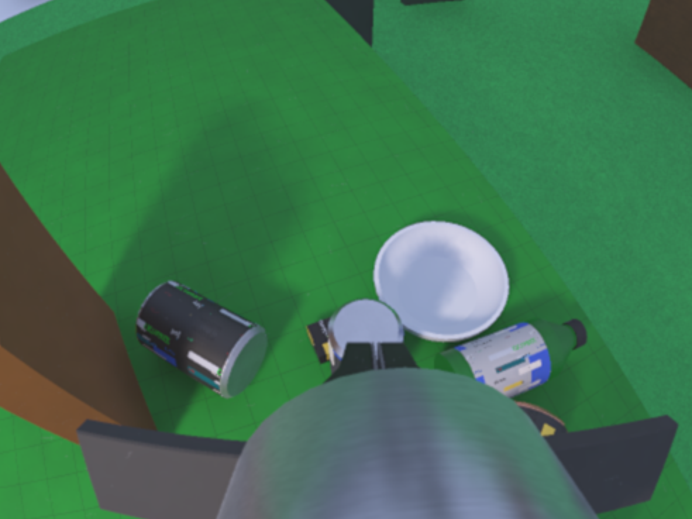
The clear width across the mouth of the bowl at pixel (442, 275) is 5.2in.
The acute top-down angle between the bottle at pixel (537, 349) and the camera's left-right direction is 18°.
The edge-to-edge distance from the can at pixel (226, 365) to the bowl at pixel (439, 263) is 4.5in.
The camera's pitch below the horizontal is 56°.
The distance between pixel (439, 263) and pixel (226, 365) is 10.0in.
